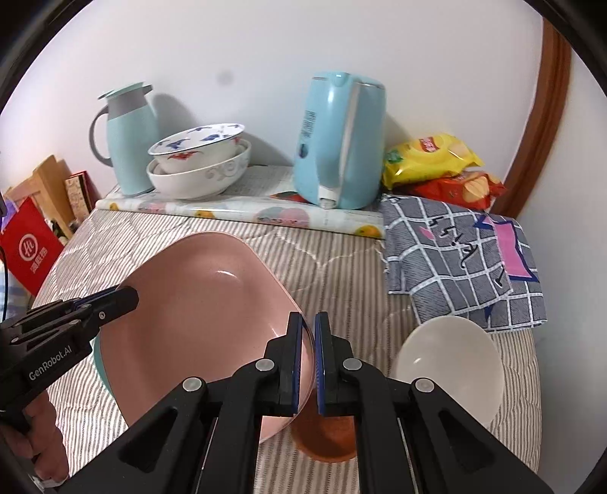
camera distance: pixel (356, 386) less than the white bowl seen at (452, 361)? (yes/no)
yes
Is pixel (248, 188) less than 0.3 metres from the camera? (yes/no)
no
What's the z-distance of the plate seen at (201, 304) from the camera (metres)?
about 0.150 metres
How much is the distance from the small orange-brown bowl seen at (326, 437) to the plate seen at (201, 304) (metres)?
about 0.156 metres
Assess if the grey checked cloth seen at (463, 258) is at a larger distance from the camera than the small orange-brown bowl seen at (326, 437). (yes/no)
yes
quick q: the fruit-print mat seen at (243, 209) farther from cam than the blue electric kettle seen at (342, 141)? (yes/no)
yes
